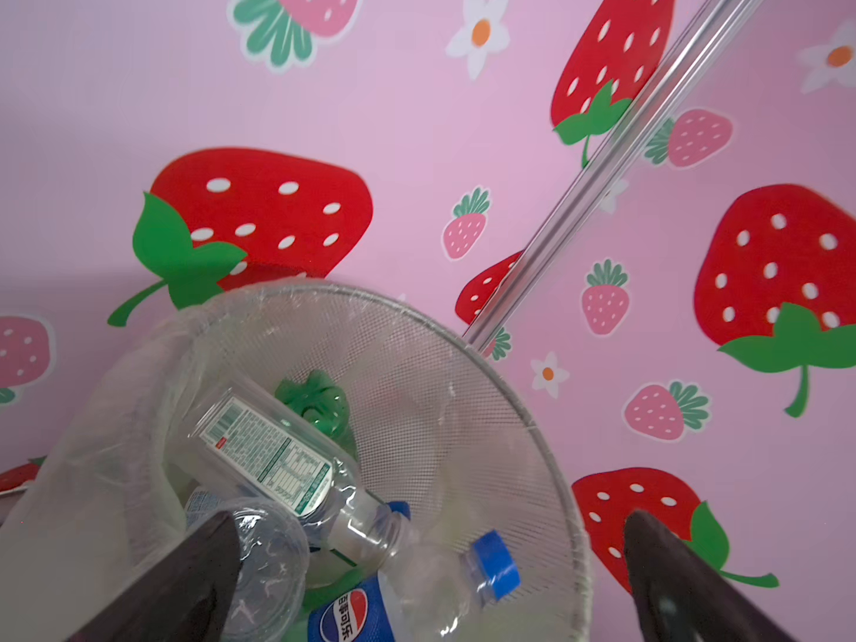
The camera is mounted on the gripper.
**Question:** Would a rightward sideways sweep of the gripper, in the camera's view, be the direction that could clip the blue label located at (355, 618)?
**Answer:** no

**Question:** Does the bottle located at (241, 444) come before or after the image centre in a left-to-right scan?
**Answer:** before

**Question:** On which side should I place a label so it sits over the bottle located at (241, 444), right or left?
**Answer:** left

